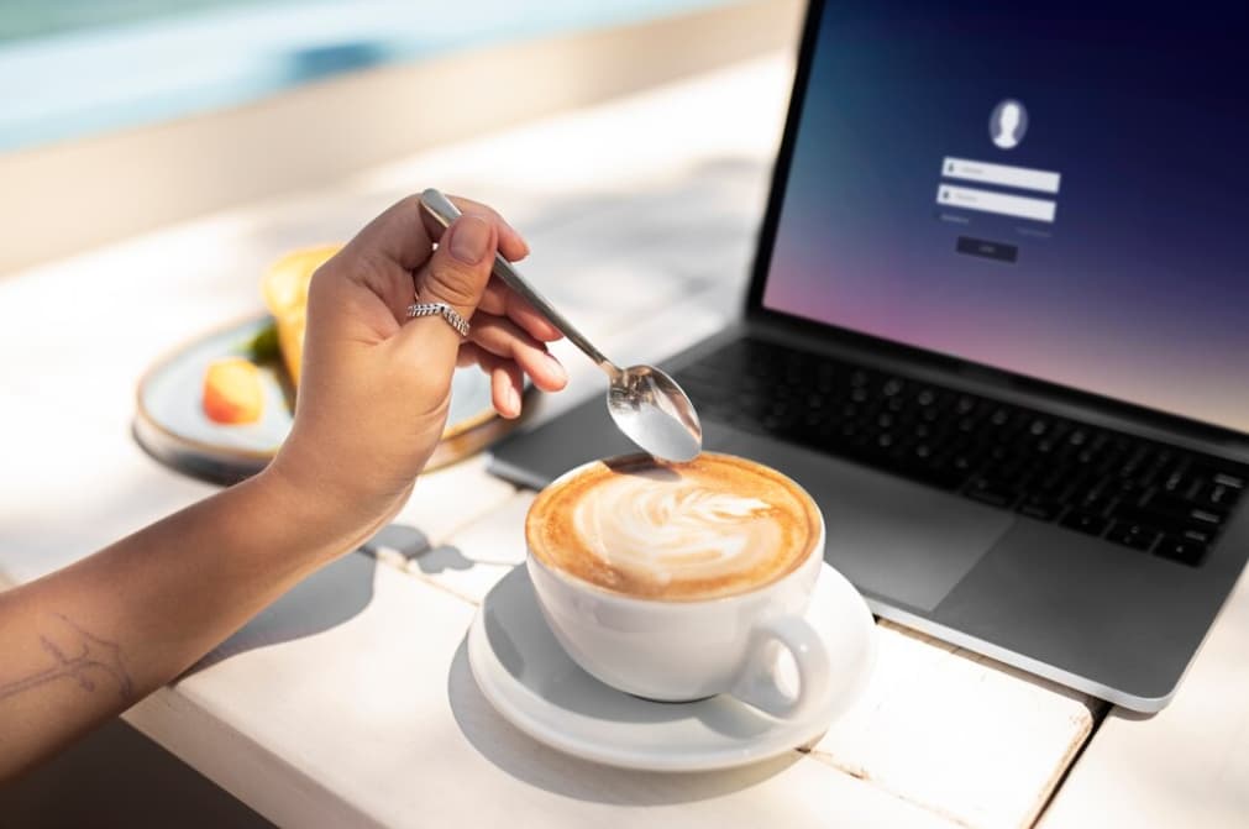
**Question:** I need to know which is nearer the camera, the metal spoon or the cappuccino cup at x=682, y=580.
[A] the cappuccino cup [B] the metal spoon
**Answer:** A

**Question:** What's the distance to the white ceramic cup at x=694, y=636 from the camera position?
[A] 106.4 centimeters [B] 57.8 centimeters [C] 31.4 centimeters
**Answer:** B

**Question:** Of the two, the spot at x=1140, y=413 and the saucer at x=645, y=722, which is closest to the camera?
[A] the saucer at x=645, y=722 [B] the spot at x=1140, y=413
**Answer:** A

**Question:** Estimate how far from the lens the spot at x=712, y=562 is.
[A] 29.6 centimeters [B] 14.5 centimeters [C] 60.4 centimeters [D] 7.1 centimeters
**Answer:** C

